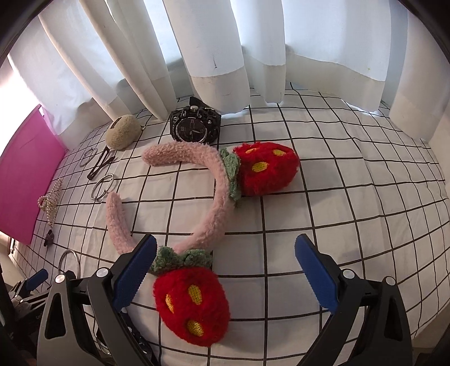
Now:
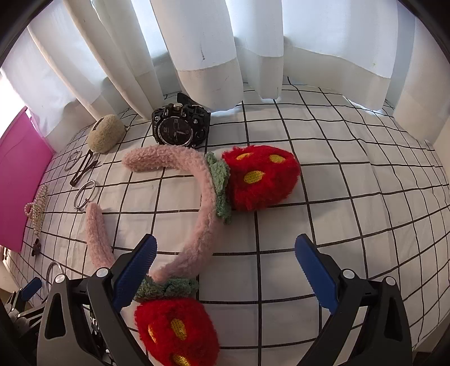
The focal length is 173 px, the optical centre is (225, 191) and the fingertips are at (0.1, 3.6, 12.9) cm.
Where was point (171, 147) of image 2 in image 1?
[188, 143]
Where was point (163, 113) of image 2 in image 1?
[181, 114]
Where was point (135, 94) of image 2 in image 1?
[152, 97]
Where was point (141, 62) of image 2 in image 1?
[157, 67]
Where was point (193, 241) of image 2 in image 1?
[210, 218]
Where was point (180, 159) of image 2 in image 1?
[197, 153]
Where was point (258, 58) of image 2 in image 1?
[264, 66]
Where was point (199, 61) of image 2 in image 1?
[212, 69]
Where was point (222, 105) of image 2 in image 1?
[231, 108]
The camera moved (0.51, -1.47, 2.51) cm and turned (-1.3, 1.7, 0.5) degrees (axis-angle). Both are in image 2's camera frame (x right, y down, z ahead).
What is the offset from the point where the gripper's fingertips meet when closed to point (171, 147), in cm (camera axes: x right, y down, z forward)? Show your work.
Same point in image 1: (188, 143)
Lens distortion: too large to triangulate
Depth by eye ≈ 16.0 cm
Right of the camera ≈ -5.4 cm
Down from the camera ≈ -4.4 cm
Offset = (right, down, depth) − fingertips = (-5.4, -4.4, 16.0) − (0.1, 3.6, 12.9) = (-5.5, -8.0, 3.1) cm
Between the fingers? no
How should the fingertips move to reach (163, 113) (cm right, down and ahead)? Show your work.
Same point in image 1: (181, 114)
Lens distortion: too large to triangulate
Depth by eye ≈ 15.9 cm
Right of the camera ≈ -6.5 cm
Down from the camera ≈ -8.2 cm
Offset = (right, down, depth) − fingertips = (-6.5, -8.2, 15.9) − (0.1, 3.6, 12.9) = (-6.6, -11.8, 3.0) cm
Between the fingers? no
